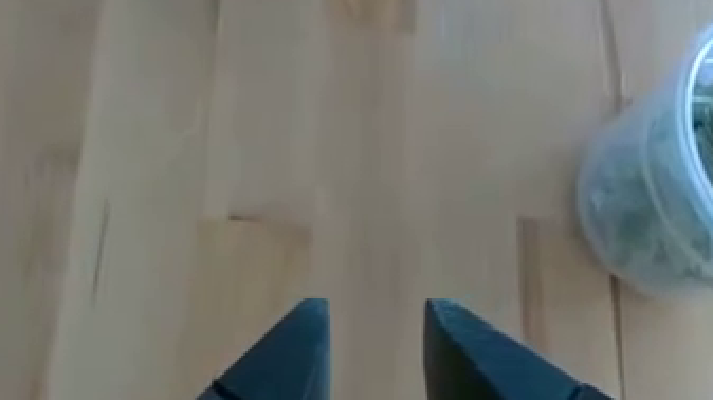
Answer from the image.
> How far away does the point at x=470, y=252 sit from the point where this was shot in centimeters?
Around 28.4 cm.
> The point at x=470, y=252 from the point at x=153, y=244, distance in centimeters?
Around 12.6 cm.
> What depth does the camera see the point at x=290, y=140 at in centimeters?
Around 27.6 cm.
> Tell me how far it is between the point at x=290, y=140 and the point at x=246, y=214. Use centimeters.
Around 3.6 cm.
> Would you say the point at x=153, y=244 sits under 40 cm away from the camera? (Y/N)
Y.
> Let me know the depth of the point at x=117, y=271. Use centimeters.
Around 24.1 cm.
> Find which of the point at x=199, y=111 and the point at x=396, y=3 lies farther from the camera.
The point at x=396, y=3.
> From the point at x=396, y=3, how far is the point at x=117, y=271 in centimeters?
Around 16.8 cm.
